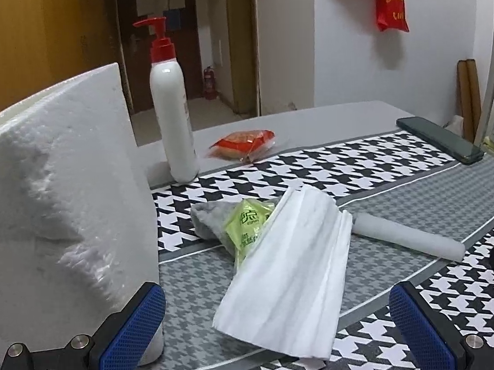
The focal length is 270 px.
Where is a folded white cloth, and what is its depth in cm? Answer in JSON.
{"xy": [292, 272], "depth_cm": 16.5}
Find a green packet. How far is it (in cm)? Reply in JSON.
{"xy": [245, 228], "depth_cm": 18.6}
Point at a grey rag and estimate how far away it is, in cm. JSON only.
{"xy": [208, 217], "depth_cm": 22.3}
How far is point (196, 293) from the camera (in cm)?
19.3
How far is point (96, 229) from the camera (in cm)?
10.3
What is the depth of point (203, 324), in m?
0.171
